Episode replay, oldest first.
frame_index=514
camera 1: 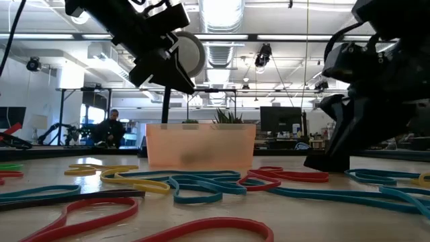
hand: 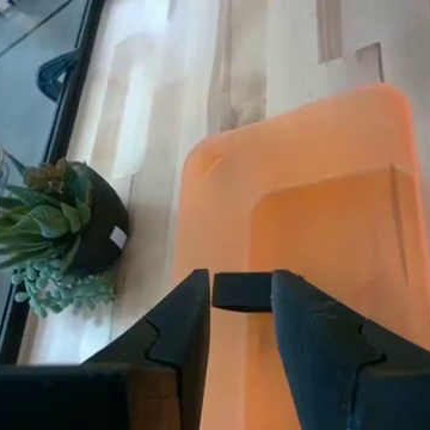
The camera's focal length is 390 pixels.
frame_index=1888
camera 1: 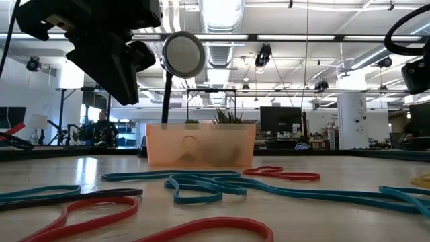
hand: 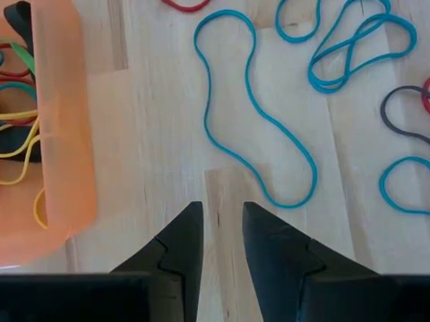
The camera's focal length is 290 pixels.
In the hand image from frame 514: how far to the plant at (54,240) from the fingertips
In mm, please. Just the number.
210
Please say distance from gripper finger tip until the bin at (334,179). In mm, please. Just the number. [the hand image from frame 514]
160
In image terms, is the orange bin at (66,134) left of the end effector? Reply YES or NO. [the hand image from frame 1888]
YES
